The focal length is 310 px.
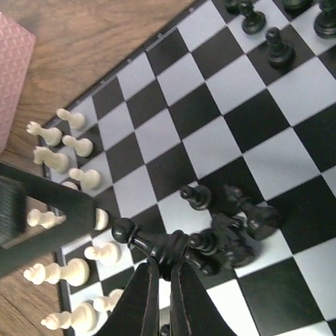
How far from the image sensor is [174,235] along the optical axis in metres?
0.093

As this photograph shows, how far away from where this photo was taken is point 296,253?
159 mm

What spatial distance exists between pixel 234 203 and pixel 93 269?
11.8 centimetres

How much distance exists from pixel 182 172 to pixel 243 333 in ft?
0.327

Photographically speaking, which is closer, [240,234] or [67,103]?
[240,234]

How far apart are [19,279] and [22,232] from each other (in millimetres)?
251

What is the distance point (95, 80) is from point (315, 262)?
0.254m

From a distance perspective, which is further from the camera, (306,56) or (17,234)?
(306,56)

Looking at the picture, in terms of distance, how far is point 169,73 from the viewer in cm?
23.9

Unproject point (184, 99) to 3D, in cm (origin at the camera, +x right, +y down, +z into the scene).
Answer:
(1.2, -4.9, 22.4)

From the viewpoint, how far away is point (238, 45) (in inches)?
8.36

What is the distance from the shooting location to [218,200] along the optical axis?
0.189m

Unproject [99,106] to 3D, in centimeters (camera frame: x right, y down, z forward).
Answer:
(-6.0, -5.5, 27.2)

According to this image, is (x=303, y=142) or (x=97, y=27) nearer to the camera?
(x=303, y=142)

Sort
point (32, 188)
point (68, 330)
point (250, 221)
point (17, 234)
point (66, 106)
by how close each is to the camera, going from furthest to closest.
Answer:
point (66, 106) > point (68, 330) > point (250, 221) > point (32, 188) > point (17, 234)

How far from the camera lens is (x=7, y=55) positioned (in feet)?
1.212

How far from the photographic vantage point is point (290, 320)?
15.2 cm

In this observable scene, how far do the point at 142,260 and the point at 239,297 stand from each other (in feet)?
0.223

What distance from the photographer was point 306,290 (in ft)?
0.499

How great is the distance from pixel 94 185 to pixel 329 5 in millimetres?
191

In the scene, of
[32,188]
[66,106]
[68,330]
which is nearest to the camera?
[32,188]

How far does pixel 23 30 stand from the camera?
0.389 metres

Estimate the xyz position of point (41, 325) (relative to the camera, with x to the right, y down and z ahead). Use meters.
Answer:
(-0.110, 0.136, 0.261)
